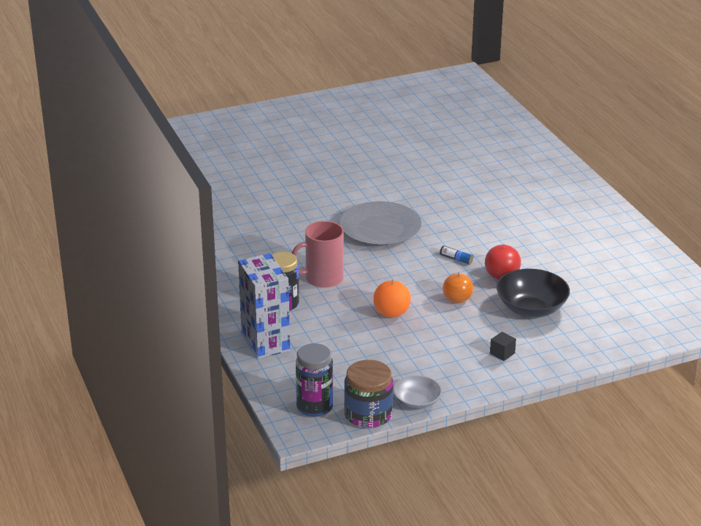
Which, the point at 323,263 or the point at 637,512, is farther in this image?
the point at 637,512

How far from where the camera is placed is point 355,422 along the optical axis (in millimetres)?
2678

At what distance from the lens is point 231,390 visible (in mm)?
3821

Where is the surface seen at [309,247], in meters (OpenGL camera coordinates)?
(-0.084, 0.032, -3.022)

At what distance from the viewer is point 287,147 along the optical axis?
355.4 centimetres

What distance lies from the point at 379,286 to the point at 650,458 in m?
1.02

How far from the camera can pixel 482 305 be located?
300.7 cm

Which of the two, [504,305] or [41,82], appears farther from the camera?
[41,82]

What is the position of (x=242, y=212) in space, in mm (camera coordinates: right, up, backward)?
(-241, 113, -3305)

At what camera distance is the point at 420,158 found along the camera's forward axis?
3511mm

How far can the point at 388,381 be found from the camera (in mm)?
2649

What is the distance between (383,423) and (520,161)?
3.371ft

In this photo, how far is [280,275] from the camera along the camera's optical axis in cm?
279.2

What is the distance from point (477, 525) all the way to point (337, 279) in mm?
736

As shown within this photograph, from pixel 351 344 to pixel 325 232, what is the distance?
0.29 metres

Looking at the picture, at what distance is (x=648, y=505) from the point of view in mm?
3465

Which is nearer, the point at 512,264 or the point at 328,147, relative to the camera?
the point at 512,264

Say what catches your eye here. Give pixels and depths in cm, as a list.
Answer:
- jar [314, 380]: 265.6 cm
- bowl [418, 391]: 276.7 cm
